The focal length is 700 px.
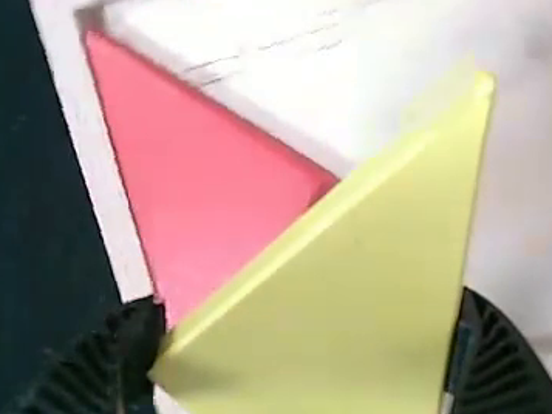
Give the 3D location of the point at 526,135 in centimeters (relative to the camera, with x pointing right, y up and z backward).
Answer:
(5.2, 1.5, -14.5)

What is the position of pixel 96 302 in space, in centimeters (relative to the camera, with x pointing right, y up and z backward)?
(-4.9, -2.6, -19.0)

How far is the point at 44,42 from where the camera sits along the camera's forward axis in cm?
18.3

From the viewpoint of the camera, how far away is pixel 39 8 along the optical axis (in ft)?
0.577

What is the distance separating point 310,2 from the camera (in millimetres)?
158

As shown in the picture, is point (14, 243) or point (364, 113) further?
point (14, 243)

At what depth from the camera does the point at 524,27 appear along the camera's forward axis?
0.142 m

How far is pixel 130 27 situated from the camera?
0.566 ft

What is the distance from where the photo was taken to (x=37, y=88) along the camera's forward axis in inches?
7.31

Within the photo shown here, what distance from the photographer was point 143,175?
176 millimetres

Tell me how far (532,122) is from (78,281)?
0.123 m

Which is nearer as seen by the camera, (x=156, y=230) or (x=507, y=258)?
(x=507, y=258)

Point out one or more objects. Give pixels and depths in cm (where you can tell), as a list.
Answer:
- red triangle (192, 195): 17.2 cm
- yellow triangle (348, 340)

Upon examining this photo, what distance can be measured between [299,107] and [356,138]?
0.051 ft

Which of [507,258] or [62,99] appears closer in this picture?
[507,258]

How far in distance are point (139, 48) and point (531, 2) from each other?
3.56 inches

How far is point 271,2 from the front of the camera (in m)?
0.161
